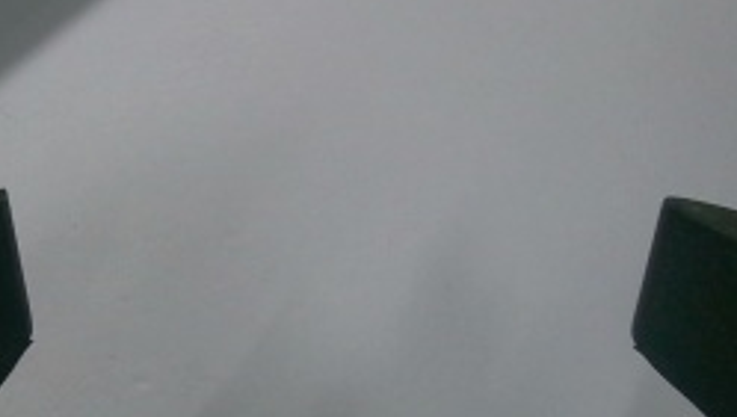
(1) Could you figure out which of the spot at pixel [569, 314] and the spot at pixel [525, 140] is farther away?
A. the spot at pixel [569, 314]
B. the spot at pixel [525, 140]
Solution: B. the spot at pixel [525, 140]
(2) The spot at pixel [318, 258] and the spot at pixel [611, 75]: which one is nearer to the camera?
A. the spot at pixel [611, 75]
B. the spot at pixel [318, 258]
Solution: B. the spot at pixel [318, 258]
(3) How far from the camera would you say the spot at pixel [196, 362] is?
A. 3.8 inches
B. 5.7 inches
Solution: B. 5.7 inches
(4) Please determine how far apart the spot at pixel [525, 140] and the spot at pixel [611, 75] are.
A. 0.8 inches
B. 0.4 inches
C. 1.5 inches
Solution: C. 1.5 inches
